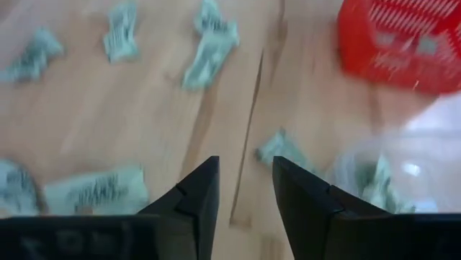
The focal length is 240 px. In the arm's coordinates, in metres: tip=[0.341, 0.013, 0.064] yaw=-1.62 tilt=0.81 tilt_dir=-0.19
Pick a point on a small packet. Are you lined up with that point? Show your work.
Small packet: pixel (99, 193)
Spot straight below the gripper: (227, 196)
Gap right in the picture ≈ -0.087 m
Gap up in the picture ≈ -0.003 m
Picture right, in the arm's axes = (cos(yaw), sin(yaw)) = (cos(-1.62), sin(-1.62)) = (-0.049, -0.999)
Picture up, in the arm's axes = (-sin(yaw), cos(yaw)) = (0.999, -0.049)
Move = gap right × picture right + gap up × picture up = -0.087 × (-0.049, -0.999) + (-0.003) × (0.999, -0.049) = (0.001, 0.087) m
Goal = tip + move = (0.341, 0.013) + (0.001, 0.087) = (0.342, 0.100) m
Length of the move = √(0.001² + 0.087²) = 0.087 m
Lined up (within 0.02 m)? 0.087 ≥ 0.02, so no
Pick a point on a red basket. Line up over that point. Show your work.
Red basket: pixel (400, 33)
Spot straight below the gripper: (227, 196)
Gap right in the picture ≈ 0.214 m
Gap up in the picture ≈ 0.200 m
Picture right, in the arm's axes = (cos(yaw), sin(yaw)) = (cos(-1.62), sin(-1.62)) = (-0.049, -0.999)
Picture up, in the arm's axes = (-sin(yaw), cos(yaw)) = (0.999, -0.049)
Move = gap right × picture right + gap up × picture up = 0.214 × (-0.049, -0.999) + 0.200 × (0.999, -0.049) = (0.189, -0.224) m
Goal = tip + move = (0.341, 0.013) + (0.189, -0.224) = (0.530, -0.211) m
Length of the move = √(0.189² + (-0.224)²) = 0.293 m
Lined up before the move (within 0.02 m)? 0.293 ≥ 0.02, so no
